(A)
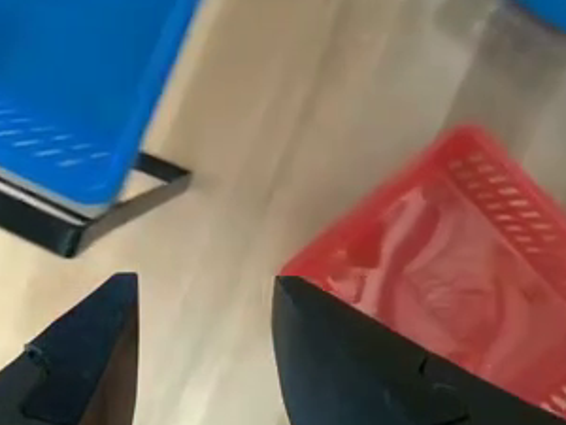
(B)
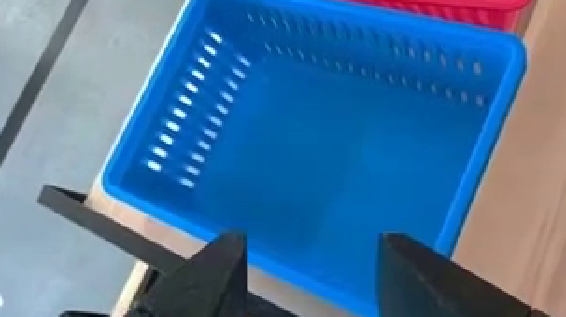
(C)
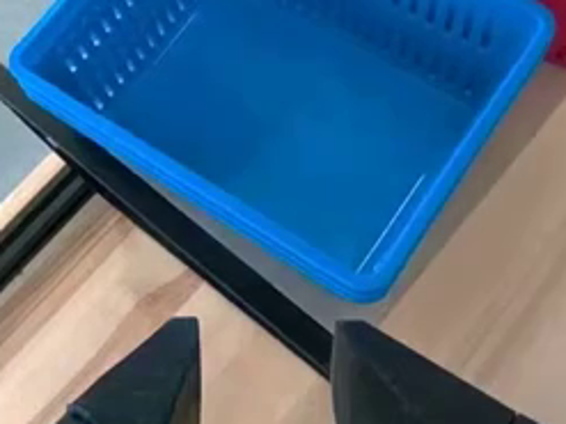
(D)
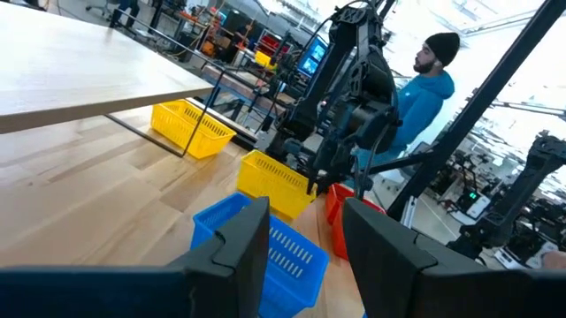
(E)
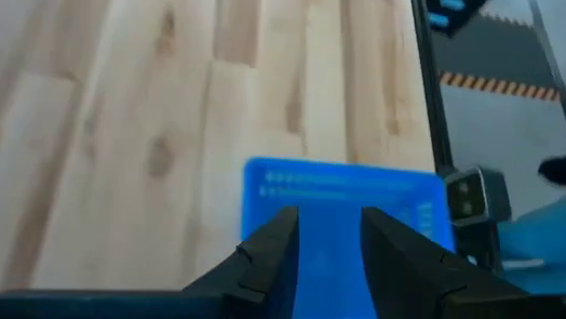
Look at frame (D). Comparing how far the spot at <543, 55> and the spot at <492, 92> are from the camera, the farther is the spot at <543, 55>.
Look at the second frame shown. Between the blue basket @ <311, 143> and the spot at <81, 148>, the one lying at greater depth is the spot at <81, 148>.
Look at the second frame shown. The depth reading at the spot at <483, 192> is 42 centimeters.
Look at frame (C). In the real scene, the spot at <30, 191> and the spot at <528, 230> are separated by 31 centimeters, point to point.
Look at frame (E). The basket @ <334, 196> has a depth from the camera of 28 centimeters.
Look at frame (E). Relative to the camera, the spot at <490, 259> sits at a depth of 29 centimeters.
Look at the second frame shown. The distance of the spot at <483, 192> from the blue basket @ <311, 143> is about 17 centimeters.
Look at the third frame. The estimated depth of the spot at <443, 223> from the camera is 46 centimeters.
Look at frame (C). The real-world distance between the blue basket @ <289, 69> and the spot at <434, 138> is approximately 10 centimeters.
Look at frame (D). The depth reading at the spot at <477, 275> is 4 centimeters.
